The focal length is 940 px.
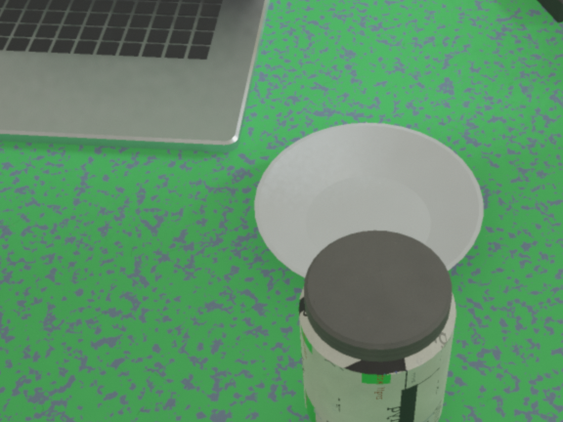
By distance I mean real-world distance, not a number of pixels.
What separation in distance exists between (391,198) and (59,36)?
325 mm

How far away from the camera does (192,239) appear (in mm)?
663

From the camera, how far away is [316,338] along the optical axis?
48.6 centimetres

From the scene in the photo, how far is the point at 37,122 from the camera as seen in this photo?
734 millimetres

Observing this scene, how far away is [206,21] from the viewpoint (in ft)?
2.648

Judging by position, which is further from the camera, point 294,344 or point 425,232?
point 425,232

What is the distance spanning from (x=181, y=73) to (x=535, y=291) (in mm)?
332

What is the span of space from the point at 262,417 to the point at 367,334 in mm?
131

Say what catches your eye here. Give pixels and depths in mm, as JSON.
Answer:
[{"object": "plate", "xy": [367, 192], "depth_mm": 678}, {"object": "laptop", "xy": [91, 55], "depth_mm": 785}, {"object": "jar", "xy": [375, 336], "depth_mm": 465}]

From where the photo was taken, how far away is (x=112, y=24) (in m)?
0.809

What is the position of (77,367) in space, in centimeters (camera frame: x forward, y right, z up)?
(59.9, -12.7, -9.8)

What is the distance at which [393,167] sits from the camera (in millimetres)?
688

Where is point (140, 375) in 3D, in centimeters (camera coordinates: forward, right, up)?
(59.2, -8.7, -10.2)

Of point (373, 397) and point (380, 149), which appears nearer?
point (373, 397)

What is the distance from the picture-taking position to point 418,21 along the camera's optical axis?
0.815 meters

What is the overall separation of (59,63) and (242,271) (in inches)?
10.35

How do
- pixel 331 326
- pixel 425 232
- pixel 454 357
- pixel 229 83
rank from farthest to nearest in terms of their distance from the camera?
pixel 229 83
pixel 425 232
pixel 454 357
pixel 331 326

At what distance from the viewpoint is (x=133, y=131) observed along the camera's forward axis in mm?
722
